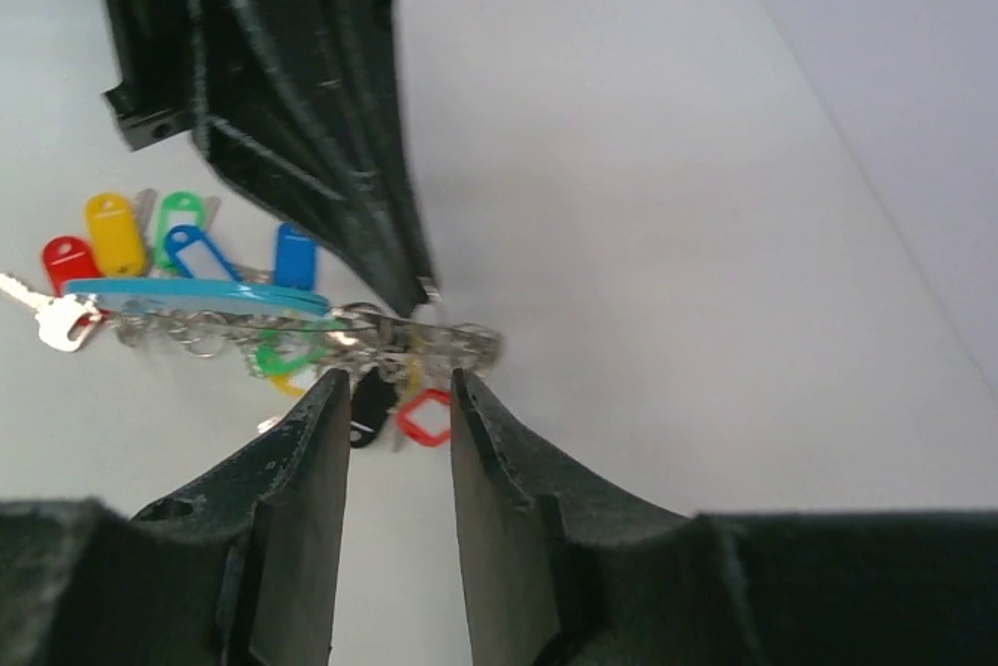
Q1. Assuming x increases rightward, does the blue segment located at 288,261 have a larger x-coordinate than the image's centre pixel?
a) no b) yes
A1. a

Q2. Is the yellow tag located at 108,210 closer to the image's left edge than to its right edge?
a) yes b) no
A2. a

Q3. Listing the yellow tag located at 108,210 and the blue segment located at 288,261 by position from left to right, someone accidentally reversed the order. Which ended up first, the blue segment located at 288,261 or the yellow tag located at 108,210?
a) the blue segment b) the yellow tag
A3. a

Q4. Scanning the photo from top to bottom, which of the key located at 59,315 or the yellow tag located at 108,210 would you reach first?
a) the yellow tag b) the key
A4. a

